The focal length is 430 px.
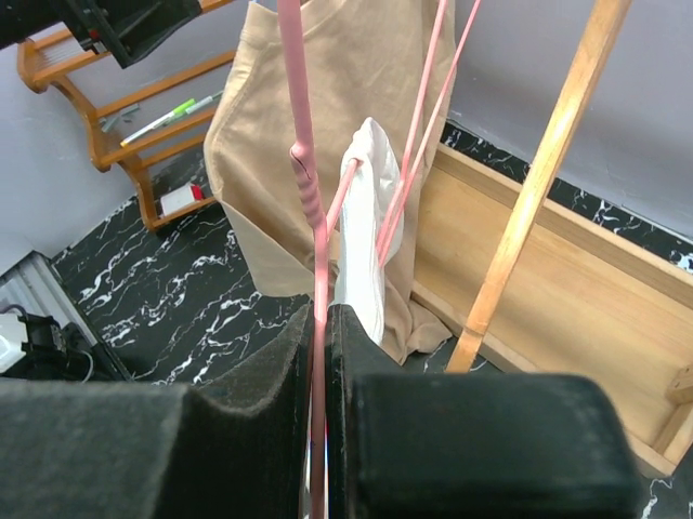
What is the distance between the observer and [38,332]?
0.592 metres

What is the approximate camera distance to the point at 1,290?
81.7 centimetres

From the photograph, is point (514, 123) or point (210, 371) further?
point (514, 123)

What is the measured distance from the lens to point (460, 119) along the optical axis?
0.786 metres

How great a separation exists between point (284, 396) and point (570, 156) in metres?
0.727

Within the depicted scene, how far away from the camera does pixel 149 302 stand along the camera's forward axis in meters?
0.737

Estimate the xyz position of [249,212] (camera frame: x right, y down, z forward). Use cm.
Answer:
(-10.0, -5.2, 43.5)

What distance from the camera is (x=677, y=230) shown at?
2.027 feet

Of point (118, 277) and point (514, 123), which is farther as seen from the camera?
point (118, 277)

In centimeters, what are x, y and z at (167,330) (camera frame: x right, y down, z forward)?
(-29.9, 11.1, 70.4)

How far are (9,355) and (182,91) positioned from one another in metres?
0.491

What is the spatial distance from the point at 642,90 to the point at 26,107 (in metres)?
0.915

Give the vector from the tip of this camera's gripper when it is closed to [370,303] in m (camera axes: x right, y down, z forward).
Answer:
(0.019, 0.002, 0.051)

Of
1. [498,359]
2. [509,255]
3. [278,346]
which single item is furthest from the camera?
[498,359]

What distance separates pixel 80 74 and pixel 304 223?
498 mm

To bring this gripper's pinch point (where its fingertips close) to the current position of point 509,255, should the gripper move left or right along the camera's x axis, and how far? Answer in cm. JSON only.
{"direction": "right", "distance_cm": 9.1}

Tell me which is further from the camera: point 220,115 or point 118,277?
point 118,277

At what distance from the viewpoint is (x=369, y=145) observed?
8.90 inches

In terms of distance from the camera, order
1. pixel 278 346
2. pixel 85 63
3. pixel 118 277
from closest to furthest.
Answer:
pixel 278 346, pixel 85 63, pixel 118 277

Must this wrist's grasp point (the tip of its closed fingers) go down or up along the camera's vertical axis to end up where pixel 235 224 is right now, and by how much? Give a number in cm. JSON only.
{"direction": "up", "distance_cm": 5.6}

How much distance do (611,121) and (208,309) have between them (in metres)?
0.670

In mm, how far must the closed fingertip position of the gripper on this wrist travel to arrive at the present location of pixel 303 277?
354

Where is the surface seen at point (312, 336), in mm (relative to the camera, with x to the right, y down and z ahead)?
(-10, 21, 125)

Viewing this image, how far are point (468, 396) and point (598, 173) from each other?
29.34 inches

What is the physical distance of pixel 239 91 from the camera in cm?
35.9

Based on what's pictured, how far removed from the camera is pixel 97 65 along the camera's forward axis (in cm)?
70.1

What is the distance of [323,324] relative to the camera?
5.10 inches
